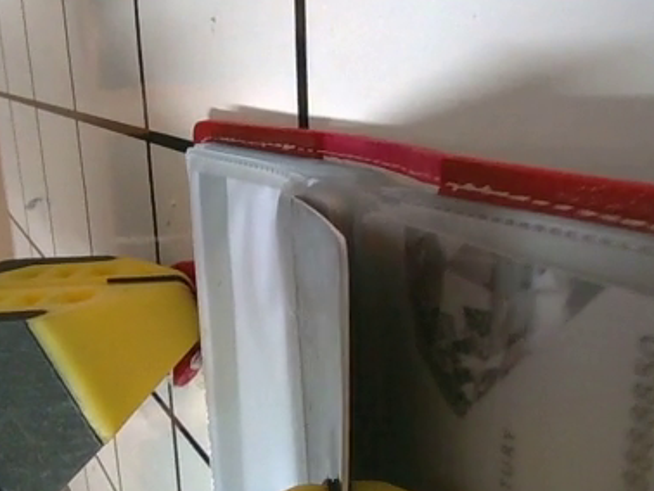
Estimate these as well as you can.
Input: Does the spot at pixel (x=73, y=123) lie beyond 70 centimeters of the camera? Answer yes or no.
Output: no
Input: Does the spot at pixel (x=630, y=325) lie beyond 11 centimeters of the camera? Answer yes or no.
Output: no
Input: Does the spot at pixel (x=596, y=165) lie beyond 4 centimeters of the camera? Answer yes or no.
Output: yes
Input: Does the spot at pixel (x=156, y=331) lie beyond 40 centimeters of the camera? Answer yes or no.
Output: no
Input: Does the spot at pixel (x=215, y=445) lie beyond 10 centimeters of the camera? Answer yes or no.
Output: yes
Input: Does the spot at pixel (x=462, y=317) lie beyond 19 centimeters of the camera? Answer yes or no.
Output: no
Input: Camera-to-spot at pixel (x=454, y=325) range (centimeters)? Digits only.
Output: 9.4
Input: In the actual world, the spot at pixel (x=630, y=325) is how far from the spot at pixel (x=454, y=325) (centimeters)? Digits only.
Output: 2.8
